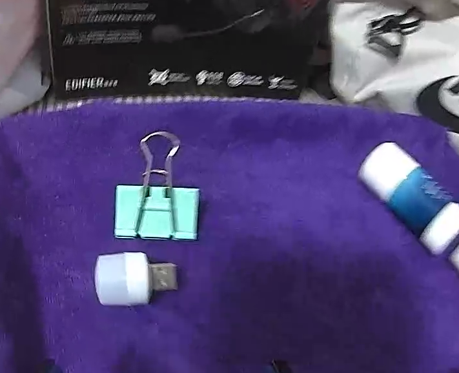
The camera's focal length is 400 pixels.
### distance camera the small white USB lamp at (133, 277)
About 16.0 cm.

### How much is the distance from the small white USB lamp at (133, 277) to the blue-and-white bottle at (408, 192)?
About 17.7 cm.

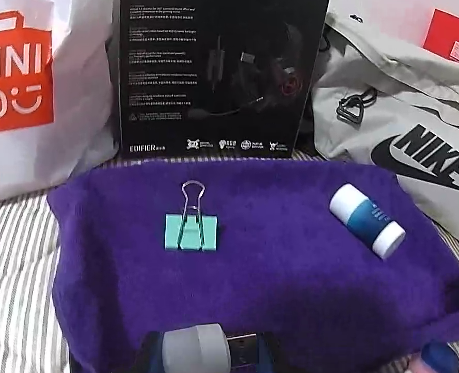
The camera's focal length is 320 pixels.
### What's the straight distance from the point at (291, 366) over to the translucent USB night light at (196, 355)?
About 3.3 cm.

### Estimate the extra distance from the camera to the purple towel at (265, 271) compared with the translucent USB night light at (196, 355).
About 14.8 cm.

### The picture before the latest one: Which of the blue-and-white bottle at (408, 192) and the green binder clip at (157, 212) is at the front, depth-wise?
The green binder clip.

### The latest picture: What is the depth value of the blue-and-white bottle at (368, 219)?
About 27.5 cm.

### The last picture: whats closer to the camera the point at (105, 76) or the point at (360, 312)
The point at (360, 312).

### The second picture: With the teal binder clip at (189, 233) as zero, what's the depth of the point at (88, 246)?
About -4.0 cm.

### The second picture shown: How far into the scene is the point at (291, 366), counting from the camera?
About 8.1 cm.

